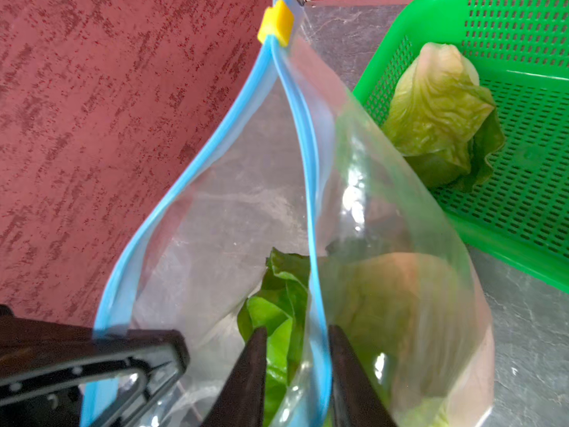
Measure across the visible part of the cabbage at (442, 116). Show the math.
Real span ≈ 15.8 cm
Endpoints: (406, 70), (489, 176)
Span in the image = √((489 − 406)² + (176 − 70)²) = 135 px
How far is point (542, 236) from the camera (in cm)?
27.0
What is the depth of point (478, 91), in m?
0.25
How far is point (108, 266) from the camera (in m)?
0.52
